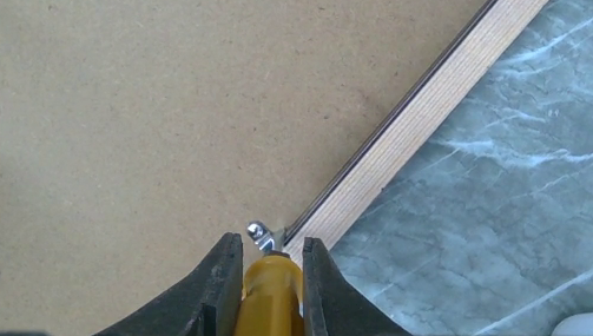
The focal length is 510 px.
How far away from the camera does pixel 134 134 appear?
209 mm

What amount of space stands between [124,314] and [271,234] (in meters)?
0.074

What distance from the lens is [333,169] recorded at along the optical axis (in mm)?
212

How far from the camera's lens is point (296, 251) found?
212mm

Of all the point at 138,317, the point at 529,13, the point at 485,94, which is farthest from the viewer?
the point at 485,94

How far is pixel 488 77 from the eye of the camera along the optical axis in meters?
0.217

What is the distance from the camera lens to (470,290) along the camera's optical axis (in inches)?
9.01

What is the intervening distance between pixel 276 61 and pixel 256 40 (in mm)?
11

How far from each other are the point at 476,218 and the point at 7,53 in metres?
0.208

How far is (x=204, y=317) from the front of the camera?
8.4cm

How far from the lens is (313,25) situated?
20.3 centimetres

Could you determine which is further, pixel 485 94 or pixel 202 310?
pixel 485 94

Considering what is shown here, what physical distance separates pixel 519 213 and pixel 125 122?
0.567ft

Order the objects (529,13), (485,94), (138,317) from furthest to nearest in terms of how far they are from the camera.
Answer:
(485,94) → (529,13) → (138,317)

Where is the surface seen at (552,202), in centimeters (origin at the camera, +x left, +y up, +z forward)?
(-11.2, -1.5, 22.4)

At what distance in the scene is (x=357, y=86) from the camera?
0.207 m

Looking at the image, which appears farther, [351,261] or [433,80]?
[351,261]

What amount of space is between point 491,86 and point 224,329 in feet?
0.554

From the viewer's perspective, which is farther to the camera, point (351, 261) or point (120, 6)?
point (351, 261)

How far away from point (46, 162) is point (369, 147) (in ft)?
0.435

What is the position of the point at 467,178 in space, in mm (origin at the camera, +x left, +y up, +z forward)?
(-74, -5, 222)

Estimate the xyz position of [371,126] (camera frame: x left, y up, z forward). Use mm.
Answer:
(-31, 17, 210)

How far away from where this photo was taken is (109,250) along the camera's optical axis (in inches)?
8.47
